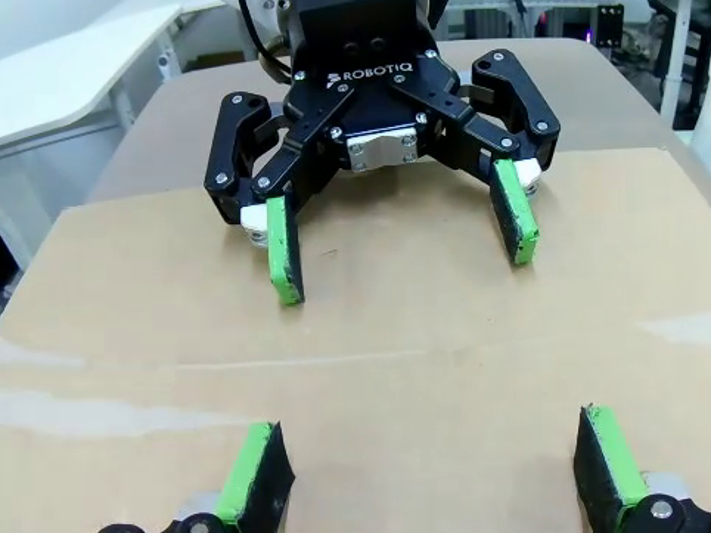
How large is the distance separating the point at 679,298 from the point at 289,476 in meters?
0.157

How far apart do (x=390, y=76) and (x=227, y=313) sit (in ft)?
0.420

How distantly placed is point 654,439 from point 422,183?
0.536 feet

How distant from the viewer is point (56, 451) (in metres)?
0.168

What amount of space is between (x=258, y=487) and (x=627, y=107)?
0.536 metres

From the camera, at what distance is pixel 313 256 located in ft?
0.759

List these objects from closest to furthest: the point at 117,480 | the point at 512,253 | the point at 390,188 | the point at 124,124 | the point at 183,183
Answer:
the point at 117,480 → the point at 512,253 → the point at 390,188 → the point at 183,183 → the point at 124,124

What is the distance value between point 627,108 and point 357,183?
15.04 inches

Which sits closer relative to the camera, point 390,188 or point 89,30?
point 390,188

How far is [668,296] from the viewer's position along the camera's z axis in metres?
0.184

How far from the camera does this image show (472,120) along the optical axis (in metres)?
0.220

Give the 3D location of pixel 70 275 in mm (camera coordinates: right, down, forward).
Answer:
(-145, 4, 245)

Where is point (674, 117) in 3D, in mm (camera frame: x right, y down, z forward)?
(1262, -599, 1807)

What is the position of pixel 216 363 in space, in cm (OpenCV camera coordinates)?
(-5.2, 3.6, 19.2)

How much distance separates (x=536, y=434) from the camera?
0.154 m

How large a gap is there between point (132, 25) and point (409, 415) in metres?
1.136

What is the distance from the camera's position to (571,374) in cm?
16.7

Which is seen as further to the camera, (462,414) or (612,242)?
(612,242)

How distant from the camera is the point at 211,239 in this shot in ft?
0.814

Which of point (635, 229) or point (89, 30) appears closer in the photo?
point (635, 229)

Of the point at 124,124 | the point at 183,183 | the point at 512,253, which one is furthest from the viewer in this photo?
the point at 124,124

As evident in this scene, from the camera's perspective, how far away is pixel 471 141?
21.9 centimetres

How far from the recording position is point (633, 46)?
245.4 centimetres
